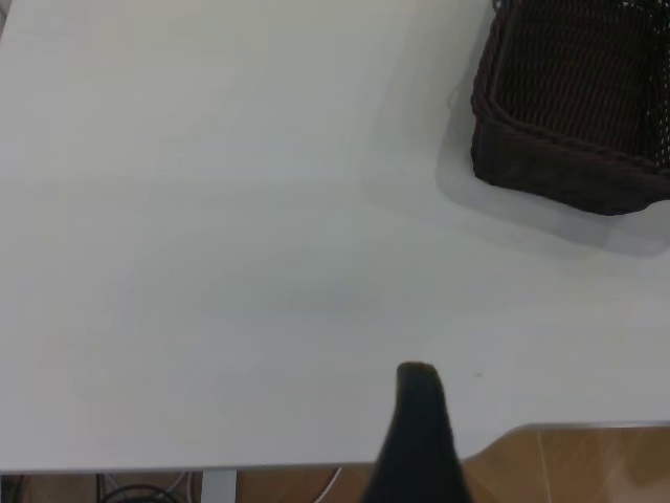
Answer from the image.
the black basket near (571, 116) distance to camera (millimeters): 563
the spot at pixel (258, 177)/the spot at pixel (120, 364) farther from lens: spot at pixel (258, 177)
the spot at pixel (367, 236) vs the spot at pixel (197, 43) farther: spot at pixel (197, 43)
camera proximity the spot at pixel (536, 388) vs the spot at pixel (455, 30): spot at pixel (536, 388)
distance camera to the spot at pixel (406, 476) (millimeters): 86
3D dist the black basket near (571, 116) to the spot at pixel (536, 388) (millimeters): 242
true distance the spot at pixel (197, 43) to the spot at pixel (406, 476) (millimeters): 597
